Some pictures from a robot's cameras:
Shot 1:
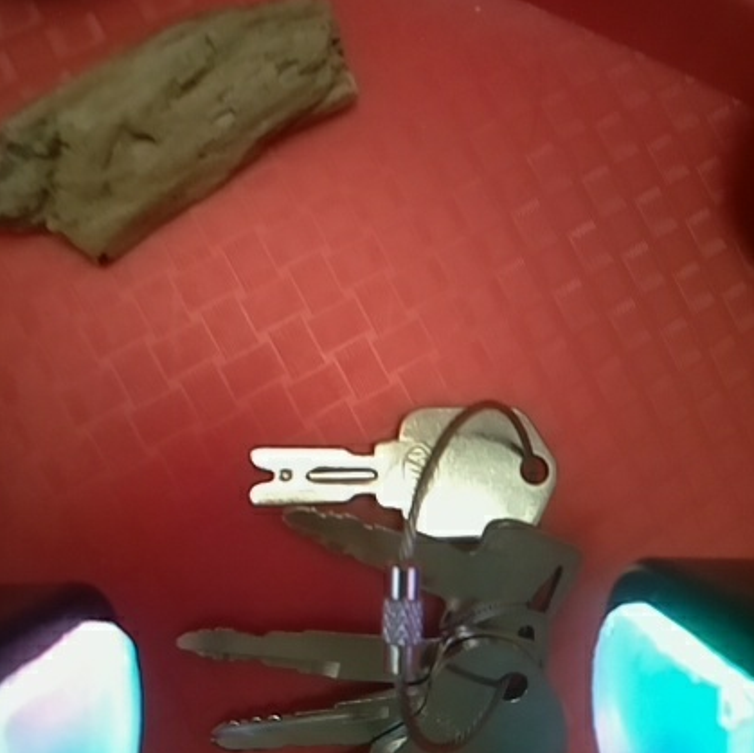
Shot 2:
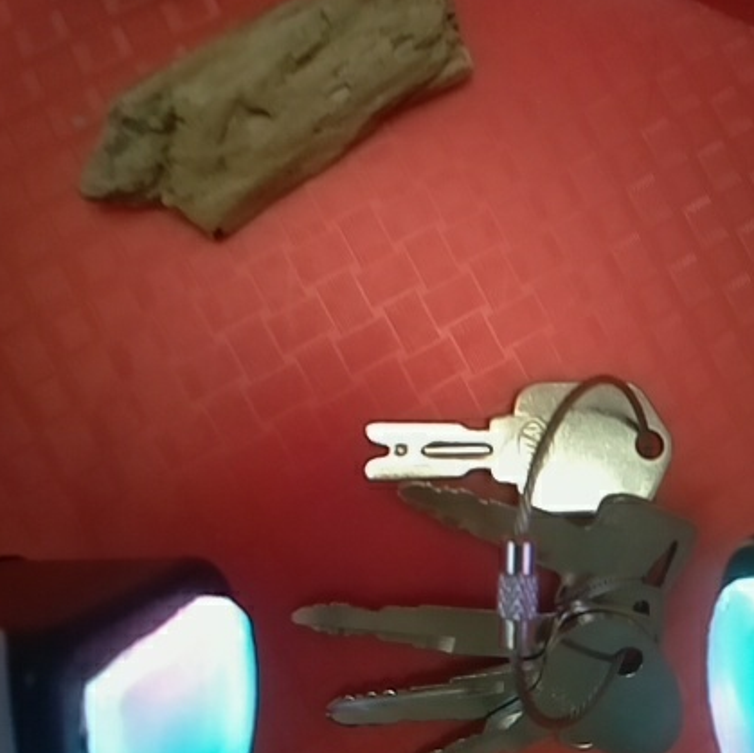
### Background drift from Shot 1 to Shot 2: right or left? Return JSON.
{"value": "right"}

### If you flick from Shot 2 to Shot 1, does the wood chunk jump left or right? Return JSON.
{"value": "left"}

